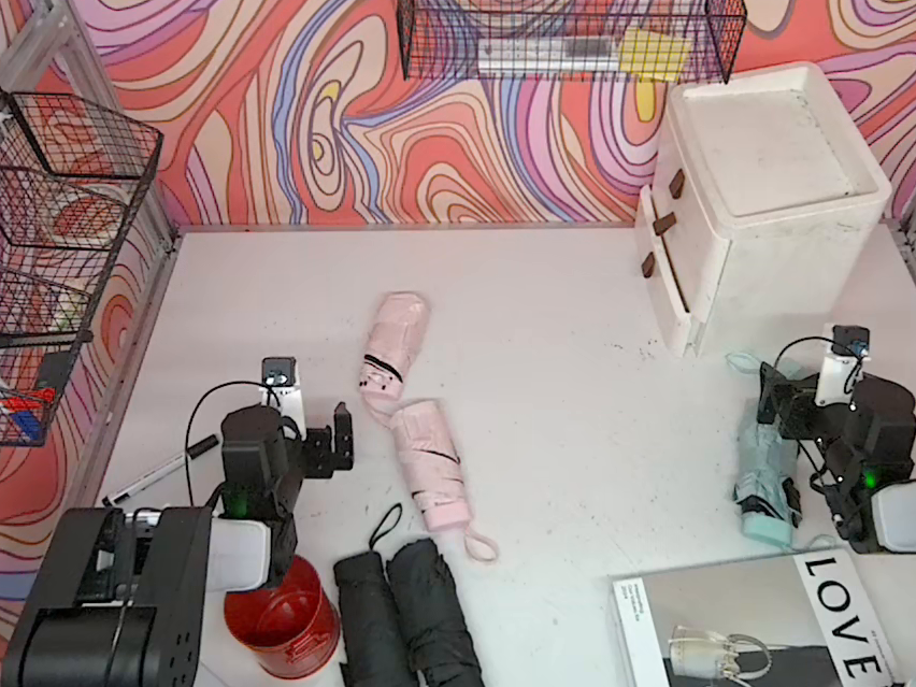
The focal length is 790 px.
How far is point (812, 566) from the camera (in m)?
0.855
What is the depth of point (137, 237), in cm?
120.9
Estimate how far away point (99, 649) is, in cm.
45.3
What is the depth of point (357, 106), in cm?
110.7
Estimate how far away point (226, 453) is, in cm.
71.9
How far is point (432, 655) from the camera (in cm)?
79.2
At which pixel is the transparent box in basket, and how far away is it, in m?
(571, 54), 0.838 m
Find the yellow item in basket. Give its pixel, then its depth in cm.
(642, 47), 92.0 cm
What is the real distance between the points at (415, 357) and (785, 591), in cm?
53.2
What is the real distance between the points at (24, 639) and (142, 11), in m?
0.791
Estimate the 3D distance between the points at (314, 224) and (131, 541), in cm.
80.4
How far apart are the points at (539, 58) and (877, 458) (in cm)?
52.7
